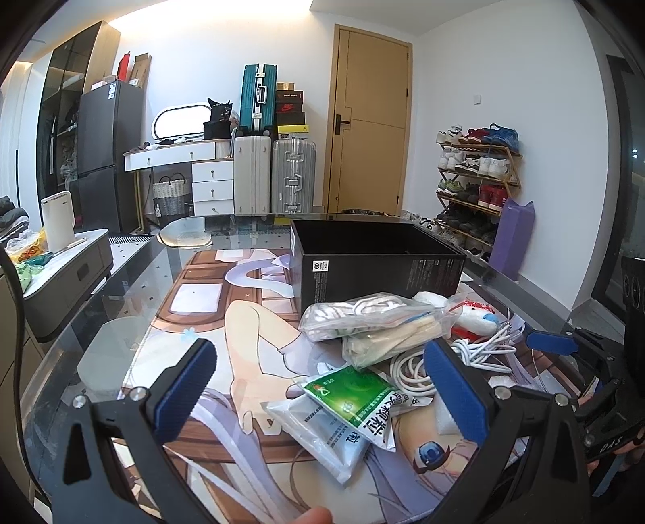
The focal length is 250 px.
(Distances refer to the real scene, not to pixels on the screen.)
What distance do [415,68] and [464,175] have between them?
62.77 inches

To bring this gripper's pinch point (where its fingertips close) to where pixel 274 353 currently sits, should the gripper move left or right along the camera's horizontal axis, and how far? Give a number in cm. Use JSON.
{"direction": "left", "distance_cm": 3.8}

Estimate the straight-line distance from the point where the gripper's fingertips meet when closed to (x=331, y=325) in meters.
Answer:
0.013

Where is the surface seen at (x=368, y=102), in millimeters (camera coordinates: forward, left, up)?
(2109, -485, 1701)

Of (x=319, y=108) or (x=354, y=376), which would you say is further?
(x=319, y=108)

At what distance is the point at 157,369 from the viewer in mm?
155

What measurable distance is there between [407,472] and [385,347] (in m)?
0.084

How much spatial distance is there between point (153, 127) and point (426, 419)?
2.638 metres

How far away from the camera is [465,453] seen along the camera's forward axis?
10.7cm

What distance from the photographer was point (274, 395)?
15.5 centimetres

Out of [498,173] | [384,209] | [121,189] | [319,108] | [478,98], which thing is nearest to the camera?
[498,173]

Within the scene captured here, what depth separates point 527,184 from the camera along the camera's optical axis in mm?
1137

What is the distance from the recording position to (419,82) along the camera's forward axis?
1932 millimetres

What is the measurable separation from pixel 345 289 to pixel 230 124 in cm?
202.4

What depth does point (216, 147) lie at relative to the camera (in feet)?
5.392

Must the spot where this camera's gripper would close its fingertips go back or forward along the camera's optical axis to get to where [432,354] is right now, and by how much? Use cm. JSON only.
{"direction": "back", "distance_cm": 3.0}

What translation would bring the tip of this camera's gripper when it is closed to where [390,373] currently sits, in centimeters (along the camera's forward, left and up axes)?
(3.5, -5.1, -4.2)

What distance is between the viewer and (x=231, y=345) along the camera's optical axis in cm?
19.6

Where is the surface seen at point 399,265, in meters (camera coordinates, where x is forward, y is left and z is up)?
(0.219, -0.071, 0.003)

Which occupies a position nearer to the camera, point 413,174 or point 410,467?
point 410,467

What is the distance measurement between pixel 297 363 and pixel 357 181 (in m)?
2.546

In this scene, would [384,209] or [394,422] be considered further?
[384,209]

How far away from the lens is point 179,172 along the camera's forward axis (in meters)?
1.774

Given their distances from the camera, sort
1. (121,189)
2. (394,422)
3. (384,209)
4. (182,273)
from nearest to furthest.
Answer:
(394,422) → (182,273) → (121,189) → (384,209)

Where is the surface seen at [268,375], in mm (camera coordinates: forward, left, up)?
(172, 40, -81)

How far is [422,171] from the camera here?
2268 millimetres

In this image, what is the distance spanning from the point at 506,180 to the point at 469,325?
1.490m
